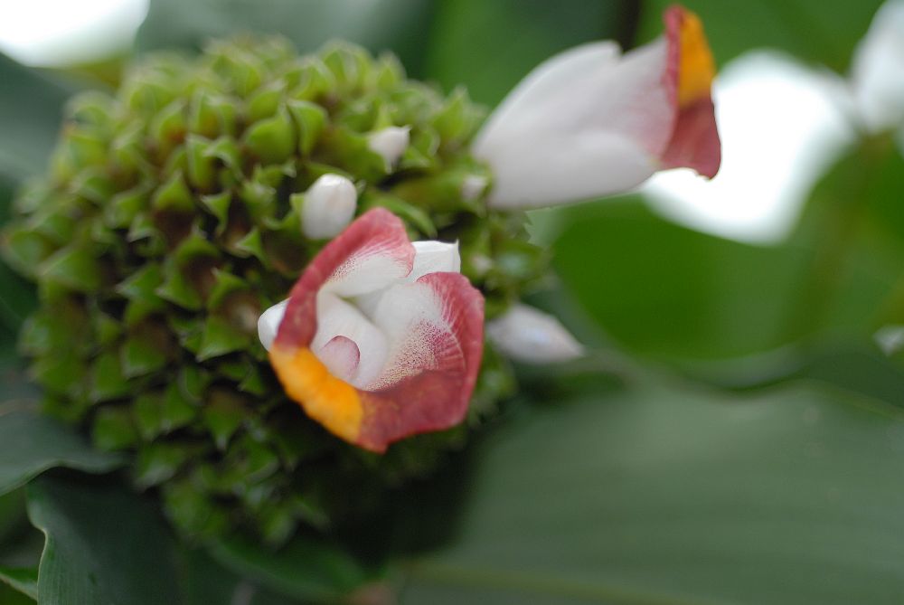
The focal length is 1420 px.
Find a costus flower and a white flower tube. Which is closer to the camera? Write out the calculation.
Costus flower: pixel (380, 335), depth: about 20.9 cm
White flower tube: pixel (532, 336), depth: about 27.1 cm
Depths: 20.9 < 27.1
Closer: costus flower
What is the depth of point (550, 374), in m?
0.303
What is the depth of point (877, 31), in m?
0.373
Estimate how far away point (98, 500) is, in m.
0.253
